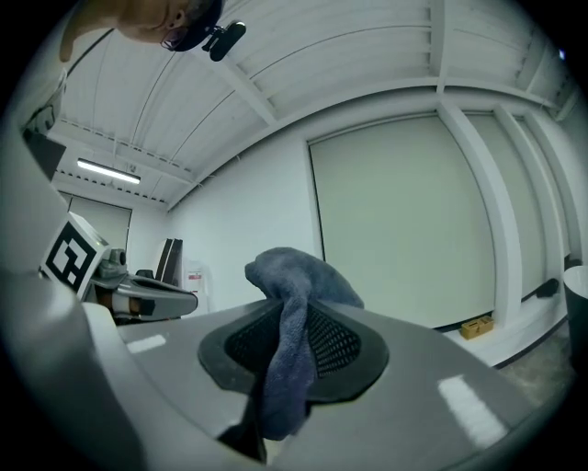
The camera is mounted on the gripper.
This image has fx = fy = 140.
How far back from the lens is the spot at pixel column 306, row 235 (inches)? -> ~43.9 inches
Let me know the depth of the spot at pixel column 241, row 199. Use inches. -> ~60.3 inches
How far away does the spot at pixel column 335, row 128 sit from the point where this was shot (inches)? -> ~48.1 inches
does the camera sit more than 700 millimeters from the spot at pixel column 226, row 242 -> yep
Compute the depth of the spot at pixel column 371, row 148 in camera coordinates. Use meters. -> ~1.094 meters
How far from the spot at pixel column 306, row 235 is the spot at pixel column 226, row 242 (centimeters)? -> ~103.2 centimeters
